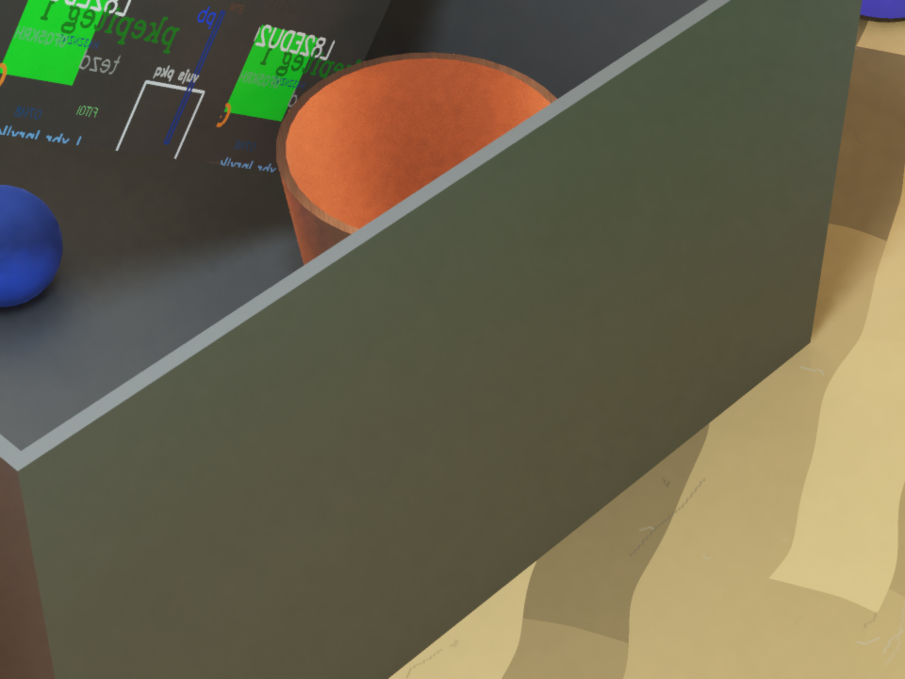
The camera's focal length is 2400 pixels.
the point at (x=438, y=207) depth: 57.9 cm.
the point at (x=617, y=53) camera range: 77.2 cm.
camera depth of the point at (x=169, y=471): 55.2 cm.
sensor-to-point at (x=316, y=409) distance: 58.5 cm.
